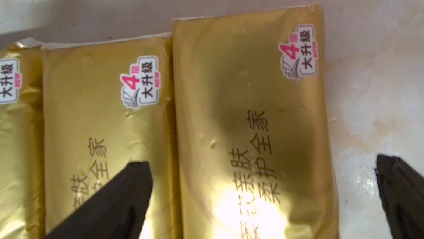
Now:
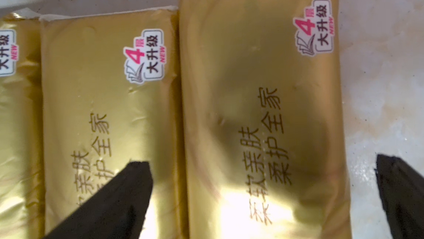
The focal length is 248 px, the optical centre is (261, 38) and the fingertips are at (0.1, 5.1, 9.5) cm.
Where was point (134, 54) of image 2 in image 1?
[130, 80]
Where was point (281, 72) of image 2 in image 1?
[268, 95]
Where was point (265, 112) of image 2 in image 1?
[253, 134]
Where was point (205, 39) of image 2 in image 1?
[197, 65]
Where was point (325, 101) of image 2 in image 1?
[311, 122]
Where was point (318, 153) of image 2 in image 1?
[305, 173]
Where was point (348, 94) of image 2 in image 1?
[339, 110]
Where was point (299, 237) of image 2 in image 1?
out of view
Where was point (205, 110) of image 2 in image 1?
[198, 132]
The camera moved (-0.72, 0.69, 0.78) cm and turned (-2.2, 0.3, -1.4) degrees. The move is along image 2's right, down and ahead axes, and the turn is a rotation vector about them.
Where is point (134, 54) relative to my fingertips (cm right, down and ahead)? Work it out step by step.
Same point in image 1: (130, 80)
Lens distortion: small, but non-square pixels can throw off triangulation
Estimated depth ≈ 12.8 cm
Right of the camera = (x - centre x) * depth / focal length = (134 - 261) * 12.8 / 248 = -6.6 cm
Down from the camera = (y - centre y) * depth / focal length = (54 - 38) * 12.8 / 248 = 0.8 cm
Offset = (right, down, depth) - fingertips = (-6.6, 0.8, 12.8) - (0.1, 5.1, 9.5) = (-6.7, -4.3, 3.3) cm
Is that point where the fingertips would close? no
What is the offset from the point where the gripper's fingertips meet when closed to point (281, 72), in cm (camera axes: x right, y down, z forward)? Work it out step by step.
Same point in image 1: (268, 95)
Lens distortion: small
Corrected for the turn = (268, 95) rotated by (2.2, -0.3, 1.4) degrees = (265, 85)
Disparity in x = 265 - 281 = -16 px
Pixels from centre = 265 - 261 = 4 px
Depth = (focal length * move right - pixels from centre * move ahead) / disparity = (248 * (-0.72) - 4 * 0.78) / (-16) = (-178.56 - 3.12) / (-16) = -181.68 / (-16) = 11.4 cm
Right of the camera = (x - centre x) * depth / focal length = (281 - 261) * 11.4 / 248 = 0.9 cm
Down from the camera = (y - centre y) * depth / focal length = (72 - 38) * 11.4 / 248 = 1.6 cm
Offset = (right, down, depth) - fingertips = (0.9, 1.6, 11.4) - (0.1, 5.1, 9.5) = (0.8, -3.5, 1.9) cm
Is that point where the fingertips would close? no
